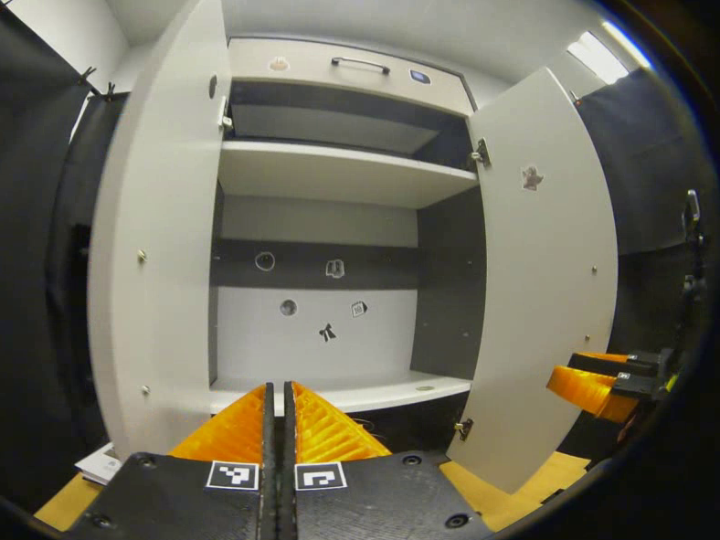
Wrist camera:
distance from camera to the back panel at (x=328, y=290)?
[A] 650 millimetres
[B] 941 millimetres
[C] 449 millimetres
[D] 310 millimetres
A
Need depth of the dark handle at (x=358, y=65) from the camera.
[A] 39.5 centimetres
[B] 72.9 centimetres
A
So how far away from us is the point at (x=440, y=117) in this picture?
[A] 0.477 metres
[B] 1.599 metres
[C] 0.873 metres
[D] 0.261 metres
A
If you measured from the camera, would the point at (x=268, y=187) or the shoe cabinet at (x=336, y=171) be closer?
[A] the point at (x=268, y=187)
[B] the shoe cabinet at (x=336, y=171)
B
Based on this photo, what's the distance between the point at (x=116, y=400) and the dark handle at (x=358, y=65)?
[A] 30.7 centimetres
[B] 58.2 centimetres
B
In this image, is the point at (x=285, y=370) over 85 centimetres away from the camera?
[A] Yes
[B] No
B
